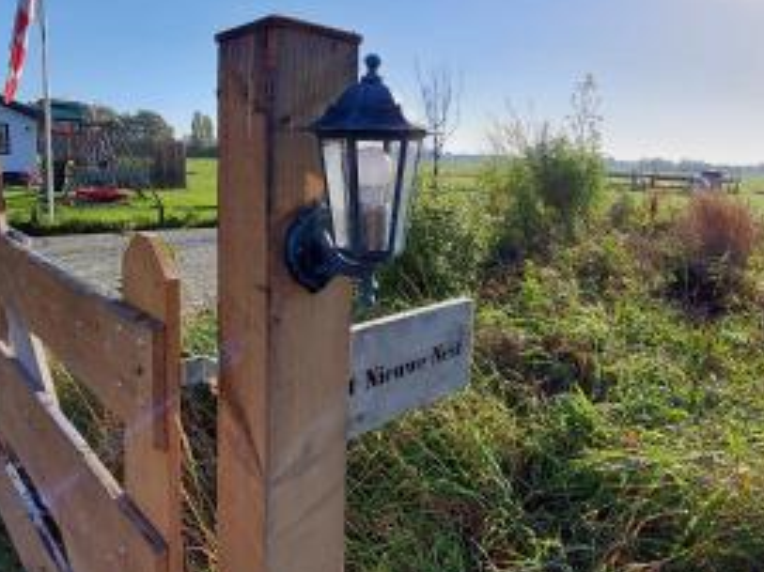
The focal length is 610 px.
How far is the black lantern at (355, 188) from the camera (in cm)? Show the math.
Opposite edges: (376, 54), (313, 294)
True size ≈ 37.8 cm
Apparent size = √((376 - 313)² + (294 - 54)²) = 248 px
Distance = focal length × true size / apparent size = 610 × 37.8 / 248 = 93.0 cm
